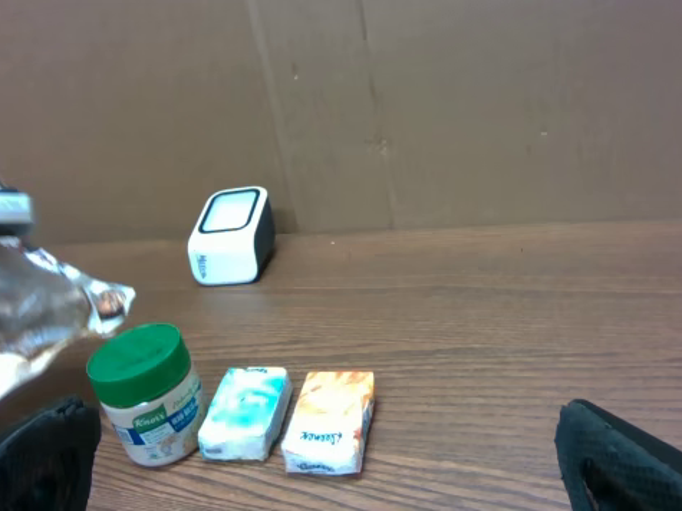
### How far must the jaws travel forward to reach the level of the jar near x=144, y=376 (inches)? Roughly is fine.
7 inches

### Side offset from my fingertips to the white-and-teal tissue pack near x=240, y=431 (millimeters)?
left by 68 millimeters

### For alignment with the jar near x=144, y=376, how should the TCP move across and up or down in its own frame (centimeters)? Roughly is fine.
left by 13 centimeters, down by 13 centimeters

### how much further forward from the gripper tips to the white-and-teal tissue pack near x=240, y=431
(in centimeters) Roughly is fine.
17 centimeters

